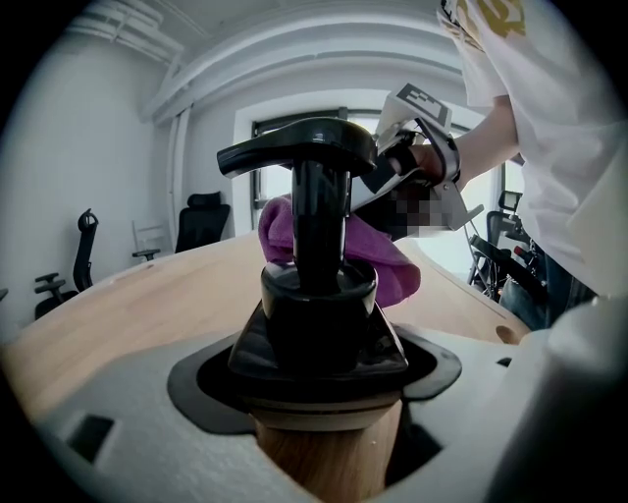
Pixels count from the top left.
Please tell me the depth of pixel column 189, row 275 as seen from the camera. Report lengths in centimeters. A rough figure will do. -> roughly 22 centimeters
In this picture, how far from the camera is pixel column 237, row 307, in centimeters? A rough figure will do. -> roughly 16 centimeters
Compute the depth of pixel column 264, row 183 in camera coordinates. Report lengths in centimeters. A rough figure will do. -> roughly 142 centimeters
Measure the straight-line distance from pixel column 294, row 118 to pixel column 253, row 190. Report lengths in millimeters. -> roughly 822 millimeters
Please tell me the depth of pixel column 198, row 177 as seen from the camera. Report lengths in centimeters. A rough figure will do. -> roughly 119 centimeters
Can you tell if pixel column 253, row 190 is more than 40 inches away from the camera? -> yes
